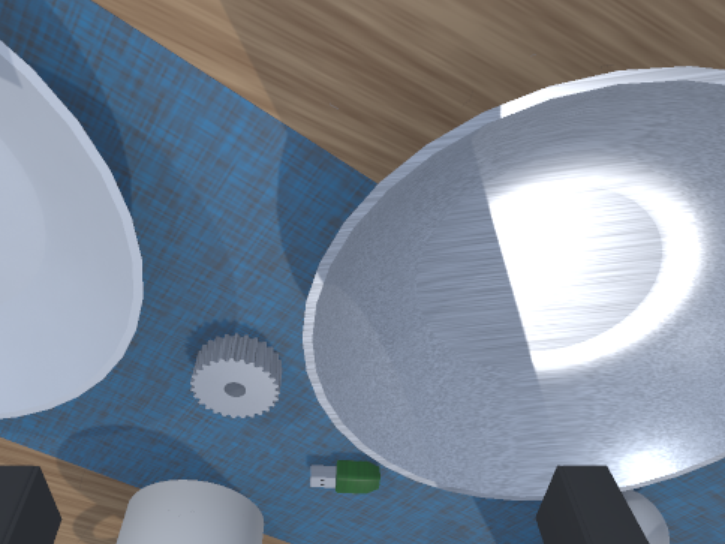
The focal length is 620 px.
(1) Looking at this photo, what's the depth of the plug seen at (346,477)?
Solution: 278 mm.
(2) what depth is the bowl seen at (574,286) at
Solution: 219 mm.
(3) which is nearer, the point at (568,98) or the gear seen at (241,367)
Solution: The point at (568,98).
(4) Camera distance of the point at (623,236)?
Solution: 206 mm.
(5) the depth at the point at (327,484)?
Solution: 283 mm.
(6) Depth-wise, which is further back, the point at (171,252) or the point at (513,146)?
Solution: The point at (171,252).
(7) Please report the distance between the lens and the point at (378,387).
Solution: 223 mm.
